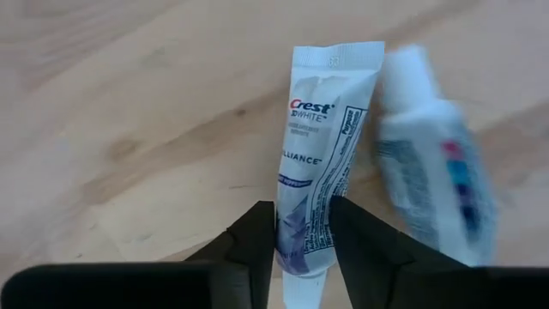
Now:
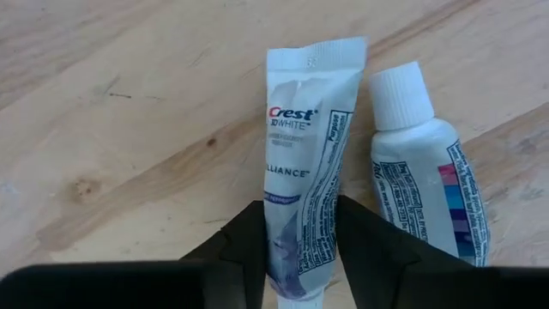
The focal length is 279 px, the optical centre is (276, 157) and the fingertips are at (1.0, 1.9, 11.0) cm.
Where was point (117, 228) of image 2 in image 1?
[151, 186]
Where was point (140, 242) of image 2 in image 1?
[172, 201]
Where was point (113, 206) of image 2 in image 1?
[148, 166]
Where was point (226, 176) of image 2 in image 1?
[252, 145]
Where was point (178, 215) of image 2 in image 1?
[208, 179]
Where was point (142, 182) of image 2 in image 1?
[176, 146]
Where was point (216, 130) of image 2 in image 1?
[246, 102]
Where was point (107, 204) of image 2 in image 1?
[143, 164]
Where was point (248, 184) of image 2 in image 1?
[270, 153]
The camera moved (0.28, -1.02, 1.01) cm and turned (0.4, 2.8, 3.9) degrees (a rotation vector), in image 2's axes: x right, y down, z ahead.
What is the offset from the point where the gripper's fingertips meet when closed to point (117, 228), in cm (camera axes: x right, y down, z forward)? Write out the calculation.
In image 1: (151, 186)
Lens distortion: small
With the camera's turn undone = (151, 186) rotated by (-0.4, -2.8, -3.9) degrees = (137, 198)
Parallax in y = 198 - 228 = -30 px
Pixels from centre = 198 - 157 = 41 px
Depth = (focal length · move down - pixels from centre · move ahead) / parallax = (279 · (-1.02) - 41 · 1.01) / (-30) = (-284.58 - 41.41) / (-30) = -325.99 / (-30) = 10.9 cm
Right of the camera = (x - centre x) · depth / focal length = (117 - 276) · 10.9 / 279 = -6.2 cm
Down from the camera = (y - centre y) · depth / focal length = (228 - 157) · 10.9 / 279 = 2.8 cm
Offset = (right, down, depth) - fingertips = (-6.2, 2.8, 10.9) - (1.0, 1.9, 11.0) = (-7.2, 0.9, -0.1) cm
Is that point where the fingertips would close? no
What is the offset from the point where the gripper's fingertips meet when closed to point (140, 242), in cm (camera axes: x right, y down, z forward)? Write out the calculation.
In image 1: (172, 201)
Lens distortion: small
With the camera's turn undone = (172, 201) rotated by (-0.4, -2.8, -3.9) degrees = (159, 211)
Parallax in y = 211 - 242 = -31 px
Pixels from centre = 211 - 157 = 54 px
Depth = (focal length · move down - pixels from centre · move ahead) / parallax = (279 · (-1.02) - 54 · 1.01) / (-31) = (-284.58 - 54.54) / (-31) = -339.12 / (-31) = 10.9 cm
Right of the camera = (x - centre x) · depth / focal length = (140 - 276) · 10.9 / 279 = -5.3 cm
Down from the camera = (y - centre y) · depth / focal length = (242 - 157) · 10.9 / 279 = 3.3 cm
Offset = (right, down, depth) - fingertips = (-5.3, 3.3, 10.9) - (1.0, 1.9, 11.0) = (-6.3, 1.4, -0.1) cm
Is that point where the fingertips would close? no
